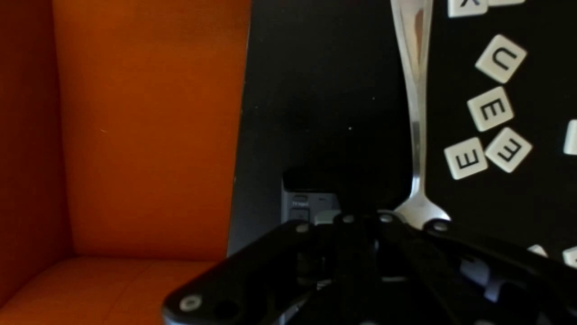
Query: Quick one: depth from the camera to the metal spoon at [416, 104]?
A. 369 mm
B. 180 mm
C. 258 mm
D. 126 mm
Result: B.
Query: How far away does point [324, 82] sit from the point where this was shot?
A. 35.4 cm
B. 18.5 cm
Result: B.
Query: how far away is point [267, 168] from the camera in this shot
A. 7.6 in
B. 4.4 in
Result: A.
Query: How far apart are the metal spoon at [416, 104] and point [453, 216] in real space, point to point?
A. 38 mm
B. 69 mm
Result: B.
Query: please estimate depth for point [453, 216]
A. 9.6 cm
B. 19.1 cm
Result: B.
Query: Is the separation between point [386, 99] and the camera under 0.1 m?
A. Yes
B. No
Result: B.
